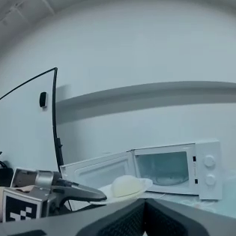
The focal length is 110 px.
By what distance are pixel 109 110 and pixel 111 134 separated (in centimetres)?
22.1

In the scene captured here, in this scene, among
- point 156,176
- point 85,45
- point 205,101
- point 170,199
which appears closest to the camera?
point 170,199

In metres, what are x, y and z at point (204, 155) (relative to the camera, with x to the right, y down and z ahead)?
(0.323, 0.134, 0.331)

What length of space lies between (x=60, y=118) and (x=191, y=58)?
54.85 inches

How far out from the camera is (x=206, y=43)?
910 millimetres

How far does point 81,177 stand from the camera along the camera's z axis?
0.391 meters

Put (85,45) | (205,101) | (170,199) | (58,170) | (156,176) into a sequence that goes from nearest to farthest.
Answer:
1. (170,199)
2. (156,176)
3. (58,170)
4. (205,101)
5. (85,45)

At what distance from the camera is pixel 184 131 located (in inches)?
35.72

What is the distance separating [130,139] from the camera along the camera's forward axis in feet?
3.206

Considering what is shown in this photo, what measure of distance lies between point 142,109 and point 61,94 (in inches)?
29.12

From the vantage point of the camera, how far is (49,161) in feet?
2.571

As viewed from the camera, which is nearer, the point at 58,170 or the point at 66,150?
the point at 58,170

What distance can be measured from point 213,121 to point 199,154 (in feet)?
2.688

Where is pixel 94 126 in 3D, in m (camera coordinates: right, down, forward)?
(-0.221, 0.072, 1.058)

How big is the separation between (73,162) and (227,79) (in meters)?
1.690

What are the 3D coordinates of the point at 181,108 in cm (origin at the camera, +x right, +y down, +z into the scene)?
(58.7, -11.0, 95.9)

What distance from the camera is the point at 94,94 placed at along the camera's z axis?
3.272 feet

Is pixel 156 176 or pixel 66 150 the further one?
pixel 66 150

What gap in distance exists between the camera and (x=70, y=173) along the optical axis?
368 millimetres

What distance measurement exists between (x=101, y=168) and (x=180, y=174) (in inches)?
16.09

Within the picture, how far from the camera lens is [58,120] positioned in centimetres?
113.3

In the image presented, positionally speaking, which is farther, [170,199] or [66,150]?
[66,150]

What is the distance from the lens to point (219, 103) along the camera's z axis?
90.1 cm
